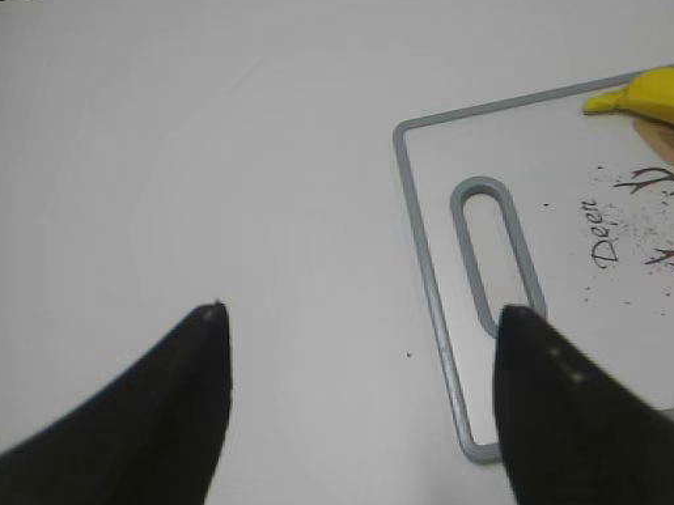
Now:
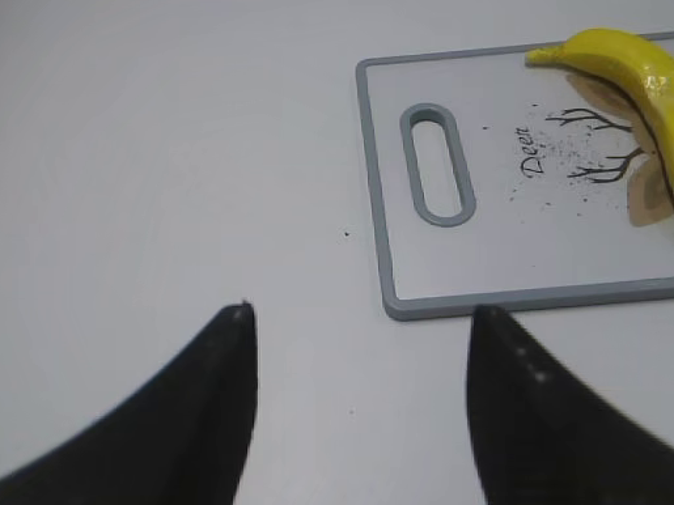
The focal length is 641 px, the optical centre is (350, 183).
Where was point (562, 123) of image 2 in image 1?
[633, 190]
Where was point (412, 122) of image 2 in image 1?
[464, 200]
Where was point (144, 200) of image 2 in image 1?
hidden
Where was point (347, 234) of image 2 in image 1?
[408, 355]
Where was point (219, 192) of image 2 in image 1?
[268, 310]
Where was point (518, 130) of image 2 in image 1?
[585, 204]
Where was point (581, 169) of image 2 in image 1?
[660, 252]
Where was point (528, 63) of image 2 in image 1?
[586, 111]
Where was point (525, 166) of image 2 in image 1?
[597, 254]
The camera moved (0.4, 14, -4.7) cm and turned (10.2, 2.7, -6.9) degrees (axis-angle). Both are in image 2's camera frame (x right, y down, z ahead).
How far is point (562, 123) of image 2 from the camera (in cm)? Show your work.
Match in image 1: (633, 190)
Lens distortion: small
With the camera's turn undone = (633, 190) rotated by (-10.2, -2.7, 6.9) degrees = (594, 337)
Parallax in y = 337 − 123 = 214 px
Pixels from centre = 337 − 183 = 154 px
Depth = (focal length × move down − pixels from centre × move ahead) / parallax = (641 × 14 − 154 × (-4.7)) / 214 = (8974 − (-723.8)) / 214 = 9697.8 / 214 = 45.3 cm
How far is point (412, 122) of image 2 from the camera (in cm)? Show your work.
Match in image 1: (464, 200)
Lens distortion: small
With the camera's turn undone = (464, 200) rotated by (-10.2, -2.7, 6.9) degrees = (425, 327)
Parallax in y = 327 − 122 = 205 px
Pixels from centre = 327 − 183 = 144 px
Depth = (focal length × move down − pixels from centre × move ahead) / parallax = (641 × 14 − 144 × (-4.7)) / 205 = (8974 − (-676.8)) / 205 = 9650.8 / 205 = 47.1 cm
